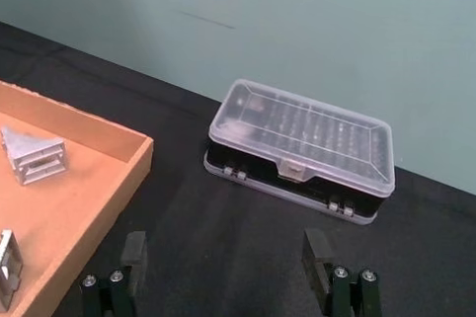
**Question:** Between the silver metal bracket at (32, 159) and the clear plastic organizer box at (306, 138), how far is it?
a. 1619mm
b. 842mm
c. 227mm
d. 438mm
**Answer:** c. 227mm

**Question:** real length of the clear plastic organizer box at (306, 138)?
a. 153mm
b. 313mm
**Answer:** a. 153mm

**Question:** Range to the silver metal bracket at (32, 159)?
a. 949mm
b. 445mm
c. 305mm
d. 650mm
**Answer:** c. 305mm

